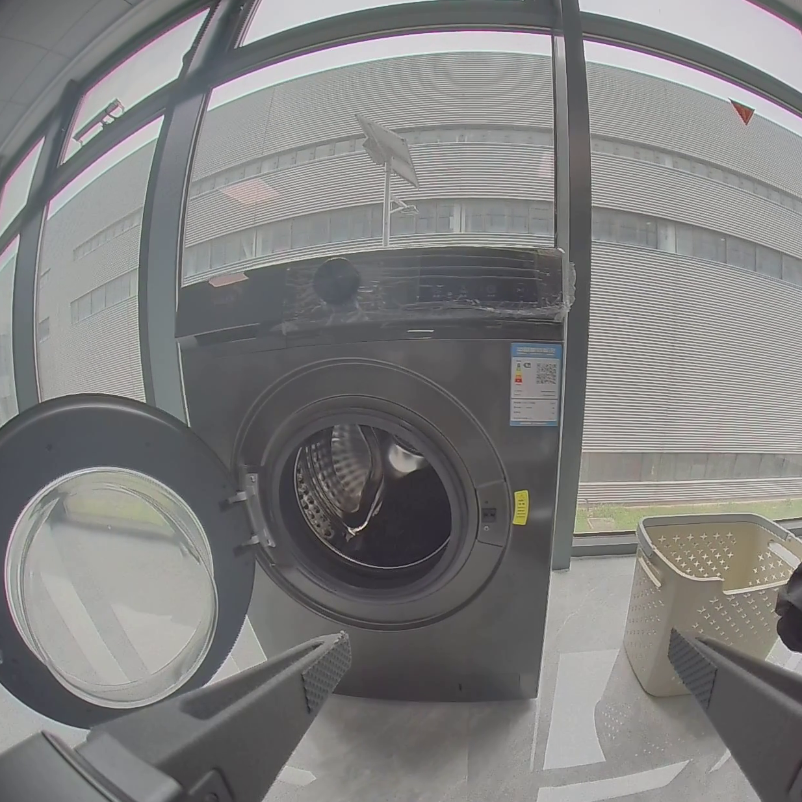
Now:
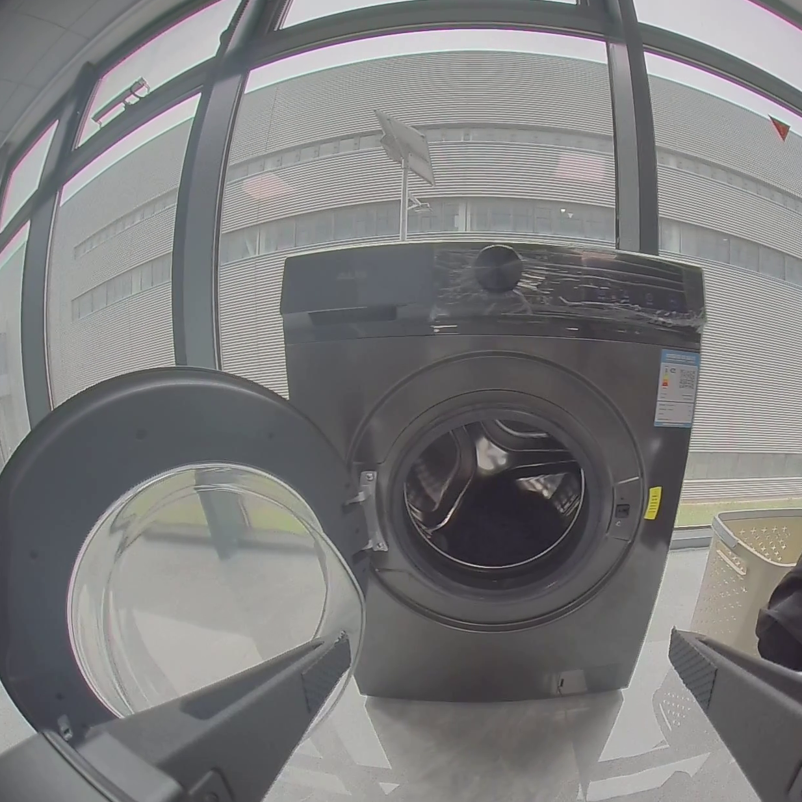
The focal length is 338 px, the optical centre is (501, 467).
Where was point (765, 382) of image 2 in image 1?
[725, 378]
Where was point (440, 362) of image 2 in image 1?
[297, 373]
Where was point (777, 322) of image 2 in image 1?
[738, 314]
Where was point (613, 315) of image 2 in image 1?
[453, 313]
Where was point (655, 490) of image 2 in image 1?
[521, 494]
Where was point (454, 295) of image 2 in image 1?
[299, 309]
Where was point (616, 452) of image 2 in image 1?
[474, 453]
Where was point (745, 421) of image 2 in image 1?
[703, 420]
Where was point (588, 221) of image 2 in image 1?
[524, 218]
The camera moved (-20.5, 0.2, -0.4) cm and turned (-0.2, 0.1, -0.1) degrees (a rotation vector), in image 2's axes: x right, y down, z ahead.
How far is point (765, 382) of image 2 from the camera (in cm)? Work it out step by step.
In image 1: (725, 378)
Lens distortion: too large to triangulate
Estimated depth ≈ 110.5 cm
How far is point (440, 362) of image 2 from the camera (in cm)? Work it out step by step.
In image 1: (297, 373)
Lens distortion: too large to triangulate
Estimated depth ≈ 41.9 cm
